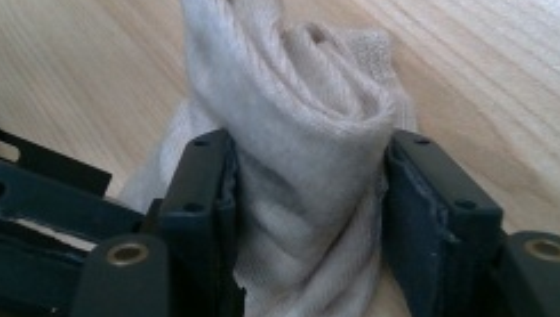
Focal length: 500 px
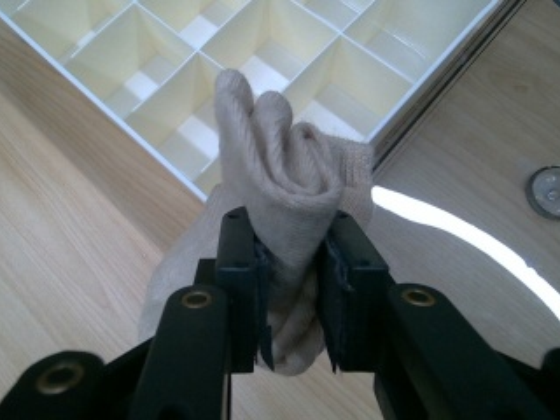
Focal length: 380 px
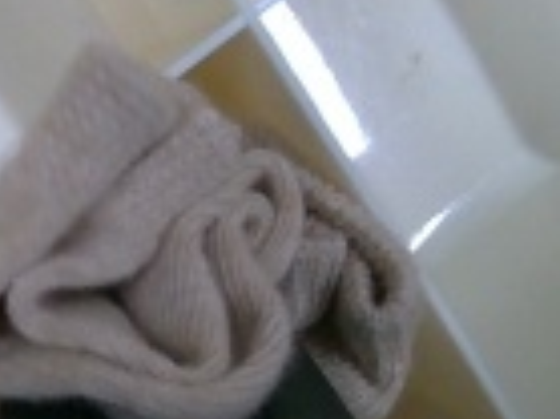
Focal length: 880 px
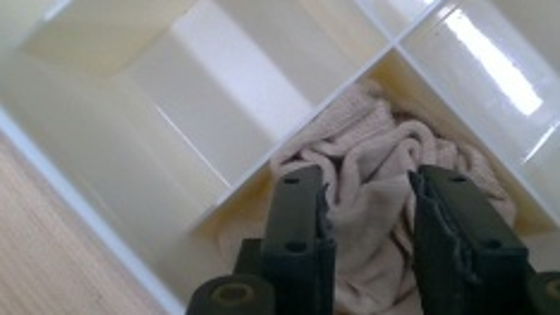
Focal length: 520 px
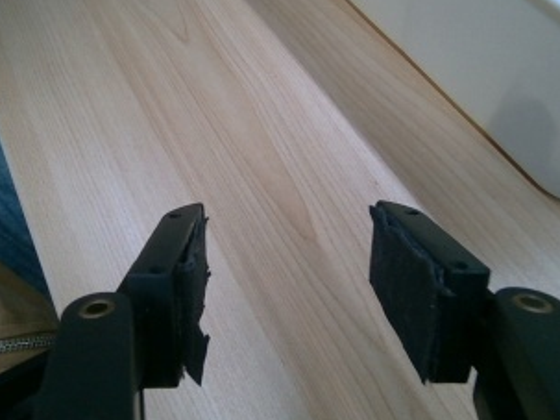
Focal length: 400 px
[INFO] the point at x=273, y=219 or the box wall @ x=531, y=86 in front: box wall @ x=531, y=86
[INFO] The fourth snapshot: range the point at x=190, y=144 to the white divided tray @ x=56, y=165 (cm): 7.6
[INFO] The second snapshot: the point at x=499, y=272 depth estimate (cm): 24.1
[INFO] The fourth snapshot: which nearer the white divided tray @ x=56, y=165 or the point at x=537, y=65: white divided tray @ x=56, y=165
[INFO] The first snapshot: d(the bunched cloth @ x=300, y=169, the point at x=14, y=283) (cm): 5.4
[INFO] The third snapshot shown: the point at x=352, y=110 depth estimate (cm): 14.5
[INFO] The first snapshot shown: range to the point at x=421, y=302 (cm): 7.7
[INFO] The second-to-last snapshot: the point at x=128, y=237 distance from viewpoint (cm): 9.4
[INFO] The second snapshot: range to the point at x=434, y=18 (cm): 25.8
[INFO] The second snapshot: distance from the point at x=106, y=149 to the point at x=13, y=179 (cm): 7.0
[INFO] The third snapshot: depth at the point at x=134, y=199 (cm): 8.4
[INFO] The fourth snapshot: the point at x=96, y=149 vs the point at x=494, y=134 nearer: point at x=96, y=149
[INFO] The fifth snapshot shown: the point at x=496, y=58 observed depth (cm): 14.9
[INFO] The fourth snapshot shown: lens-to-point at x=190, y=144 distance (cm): 16.9
